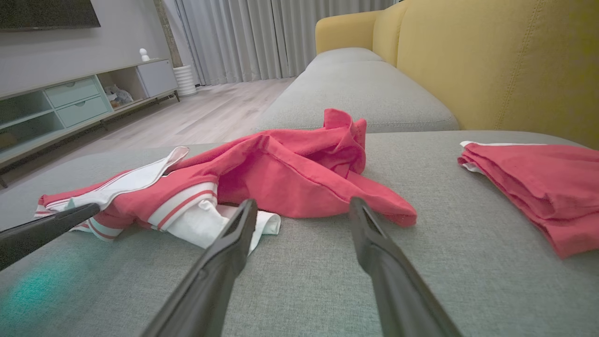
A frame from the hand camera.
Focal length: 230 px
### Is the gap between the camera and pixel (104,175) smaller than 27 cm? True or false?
false

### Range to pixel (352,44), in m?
around 2.370 m

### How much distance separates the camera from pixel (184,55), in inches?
around 129.5 in

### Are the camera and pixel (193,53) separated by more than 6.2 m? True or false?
false

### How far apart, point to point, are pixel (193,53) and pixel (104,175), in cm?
around 391.6 cm

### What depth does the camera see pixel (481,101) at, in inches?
around 20.1 in

